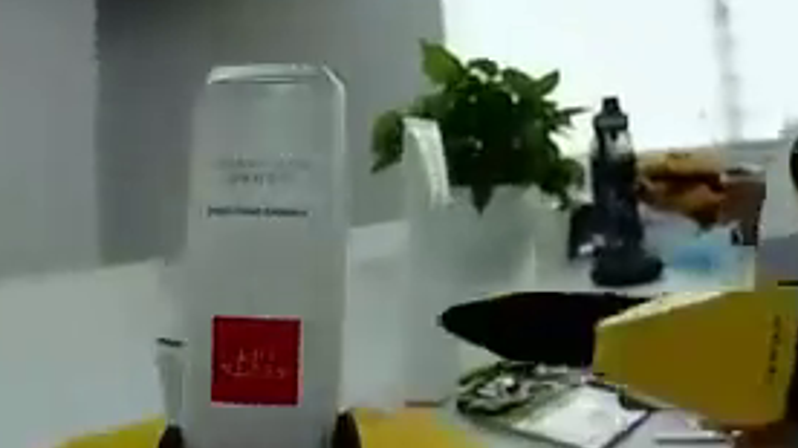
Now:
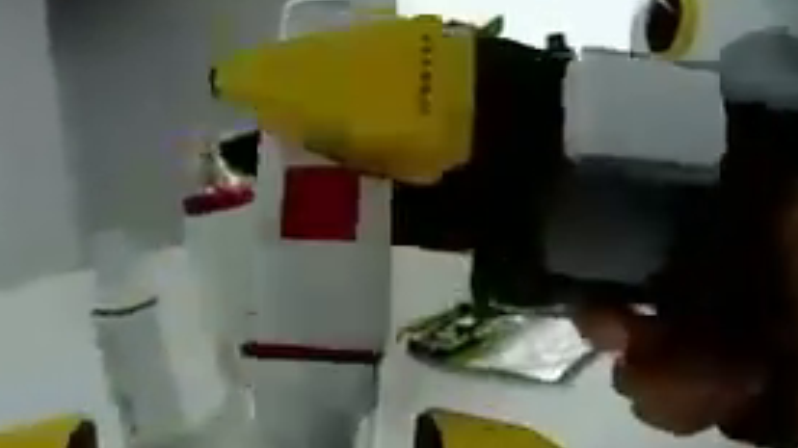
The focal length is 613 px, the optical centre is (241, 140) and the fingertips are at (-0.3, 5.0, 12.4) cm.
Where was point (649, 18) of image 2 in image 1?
[792, 157]
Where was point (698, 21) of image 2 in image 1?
out of view
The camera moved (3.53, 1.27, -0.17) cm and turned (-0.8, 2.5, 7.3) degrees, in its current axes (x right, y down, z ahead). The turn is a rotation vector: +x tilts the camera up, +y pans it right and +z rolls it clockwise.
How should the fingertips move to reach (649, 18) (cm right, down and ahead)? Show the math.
Same point in image 1: (792, 157)
Lens distortion: too large to triangulate
Depth: about 16.4 cm
Right of the camera: about 13.2 cm
Down from the camera: about -3.9 cm
From the fingertips = (right, down, depth) - fingertips = (13.2, -3.9, 16.4) - (-0.3, 5.0, 12.4) = (13.5, -8.9, 4.0) cm
Would closing now pinch that exact spot? no
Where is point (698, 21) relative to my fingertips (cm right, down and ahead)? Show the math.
Same point in image 1: out of view, so can't triangulate
Depth: about 13.6 cm
Right of the camera: about 13.0 cm
Down from the camera: about -3.4 cm
From the fingertips = (right, down, depth) - fingertips = (13.0, -3.4, 13.6) - (-0.3, 5.0, 12.4) = (13.3, -8.4, 1.2) cm
Would closing now pinch that exact spot? no
